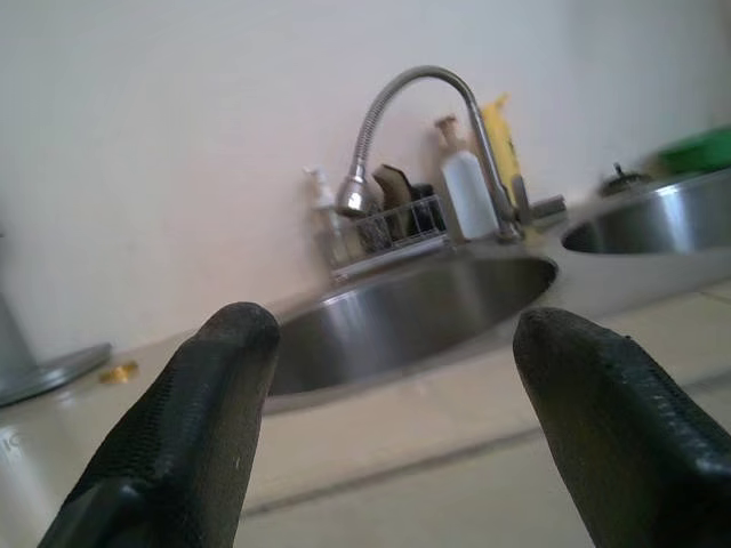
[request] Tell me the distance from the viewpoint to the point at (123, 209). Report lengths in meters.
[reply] 0.813 m from the camera.
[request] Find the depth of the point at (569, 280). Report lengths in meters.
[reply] Close to 0.426 m.
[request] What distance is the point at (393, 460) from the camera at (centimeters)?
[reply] Around 22.9 cm.
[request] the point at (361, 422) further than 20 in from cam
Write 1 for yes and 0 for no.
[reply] 0
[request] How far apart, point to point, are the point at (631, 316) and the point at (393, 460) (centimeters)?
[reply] Around 18.2 cm, point to point.
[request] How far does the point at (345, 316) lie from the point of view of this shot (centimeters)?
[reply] 68.7 cm or so.
